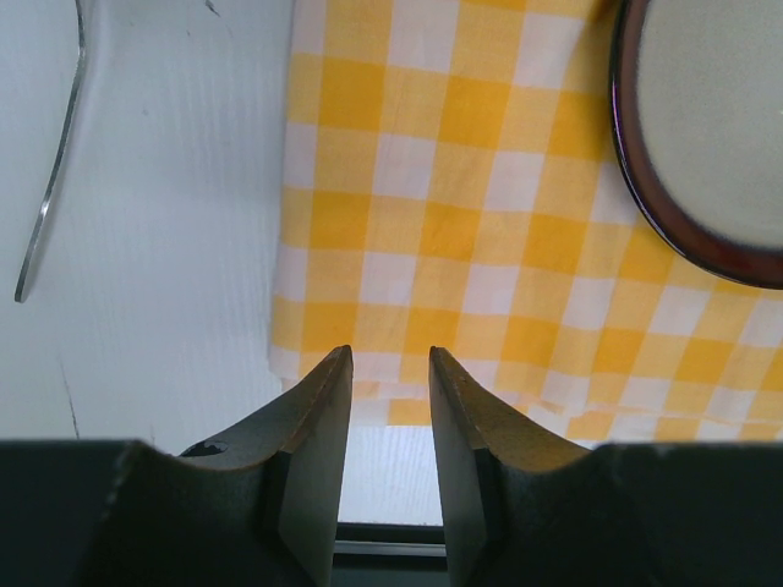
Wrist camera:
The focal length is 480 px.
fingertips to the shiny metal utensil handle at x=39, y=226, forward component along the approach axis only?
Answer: around 0.08 m
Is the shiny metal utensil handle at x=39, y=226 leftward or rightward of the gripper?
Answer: left
